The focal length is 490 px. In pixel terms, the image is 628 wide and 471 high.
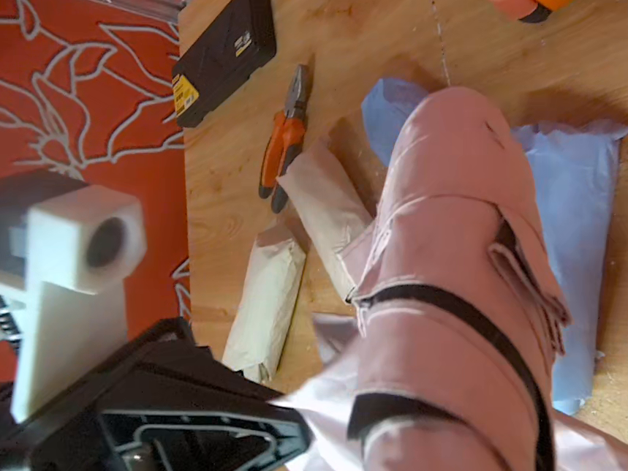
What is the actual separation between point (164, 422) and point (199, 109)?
0.607 metres

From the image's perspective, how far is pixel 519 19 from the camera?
349 mm

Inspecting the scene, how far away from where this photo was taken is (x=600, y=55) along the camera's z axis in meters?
0.294

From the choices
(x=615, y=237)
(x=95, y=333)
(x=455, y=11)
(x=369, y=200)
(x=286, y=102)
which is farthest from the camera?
(x=286, y=102)

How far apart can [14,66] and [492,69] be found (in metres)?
0.692

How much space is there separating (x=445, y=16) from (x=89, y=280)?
1.106 ft

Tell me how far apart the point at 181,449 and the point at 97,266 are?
0.079 meters

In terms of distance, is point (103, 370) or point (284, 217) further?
point (284, 217)

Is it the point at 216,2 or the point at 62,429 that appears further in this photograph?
the point at 216,2

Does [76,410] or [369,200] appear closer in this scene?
[76,410]

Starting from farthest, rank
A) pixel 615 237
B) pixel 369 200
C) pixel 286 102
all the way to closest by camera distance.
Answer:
pixel 286 102 > pixel 369 200 > pixel 615 237

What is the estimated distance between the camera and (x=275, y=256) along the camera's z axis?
1.831ft

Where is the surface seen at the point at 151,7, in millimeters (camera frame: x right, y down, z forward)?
(-245, -345, 895)

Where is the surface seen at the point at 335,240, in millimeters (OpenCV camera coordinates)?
(24, 4, 460)

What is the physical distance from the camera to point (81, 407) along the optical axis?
22.0 centimetres

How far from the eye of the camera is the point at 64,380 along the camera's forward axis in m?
0.237

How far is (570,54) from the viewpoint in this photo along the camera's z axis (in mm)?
313

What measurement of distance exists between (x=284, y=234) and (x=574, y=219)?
36.6cm

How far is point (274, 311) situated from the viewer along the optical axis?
22.85 inches

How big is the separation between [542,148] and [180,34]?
29.37 inches

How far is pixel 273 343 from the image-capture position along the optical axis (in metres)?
0.598

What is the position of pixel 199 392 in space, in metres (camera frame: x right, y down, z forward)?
(-0.044, 0.061, 0.226)

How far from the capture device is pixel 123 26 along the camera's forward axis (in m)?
0.882
